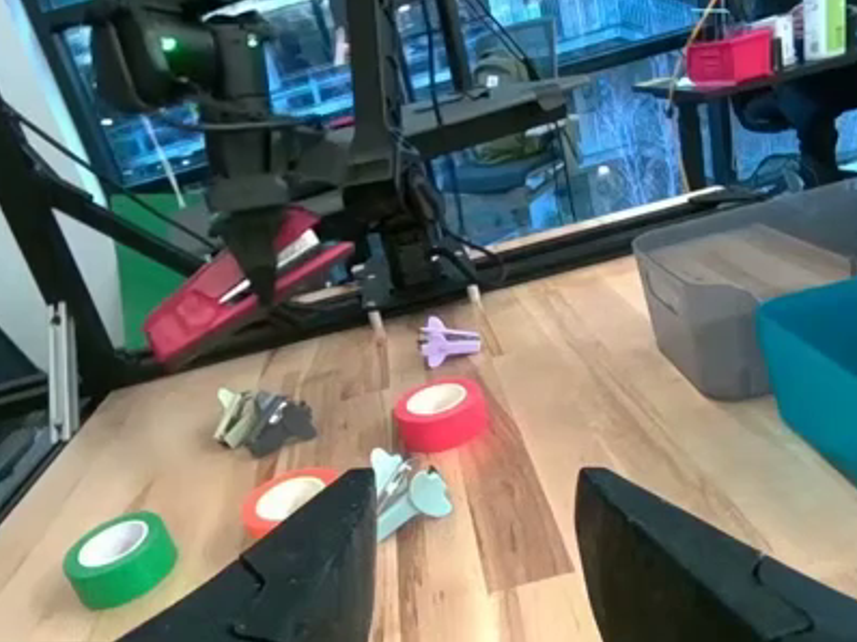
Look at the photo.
**Side offset from my fingertips to the blue bin at column 840, row 330?**
right: 23.4 cm

**What is the forward (approach-axis) distance from the jaw tips to the blue bin at column 840, row 330?**
29.0 cm

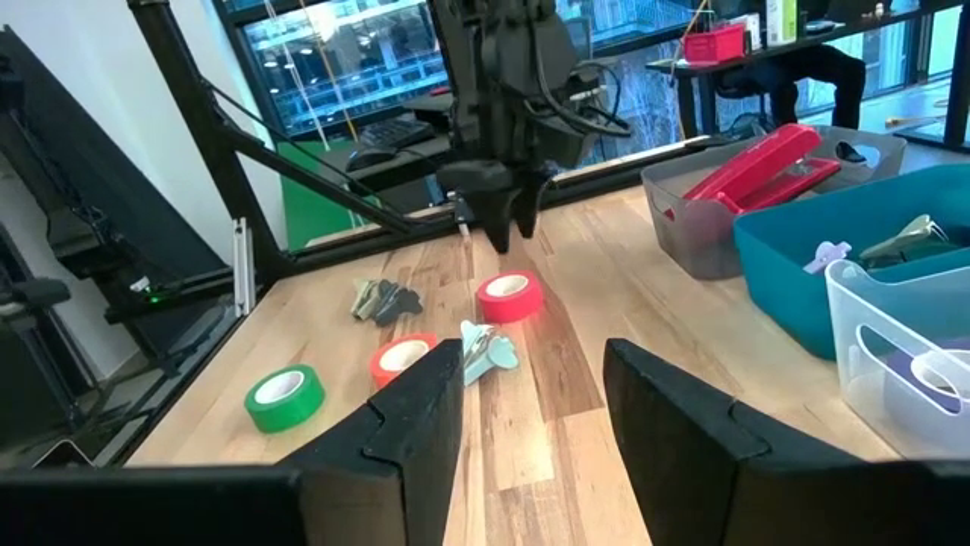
**What is the forward (approach-axis) distance from the jaw tips to the red tape roll at column 510, row 293?**
35.2 cm

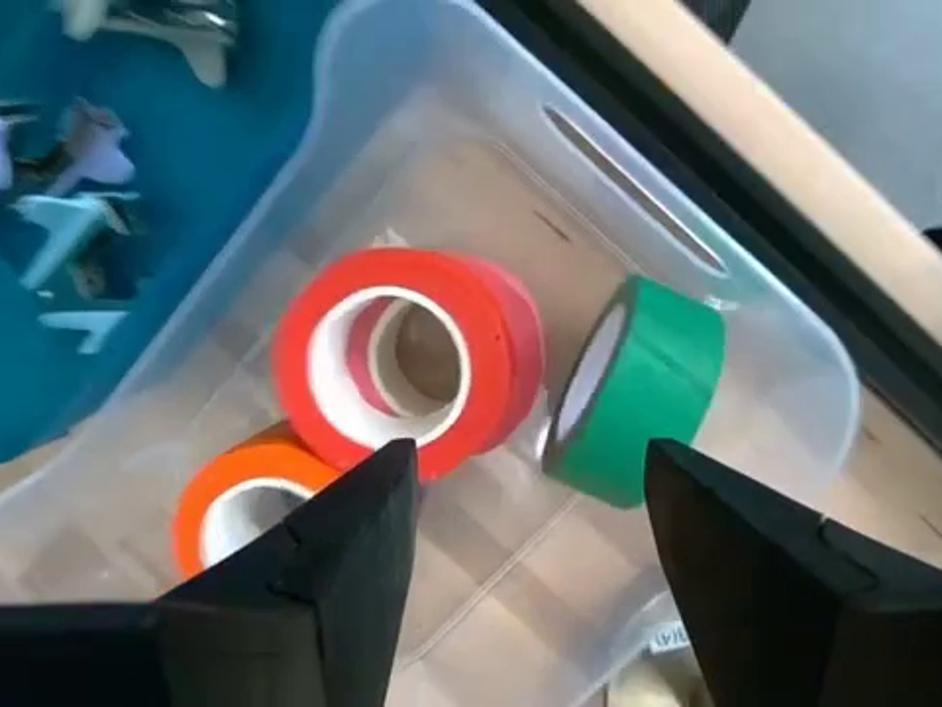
**What is the forward (approach-axis) distance from the jaw tips to the red roll at column 344, row 419?**
5.7 cm

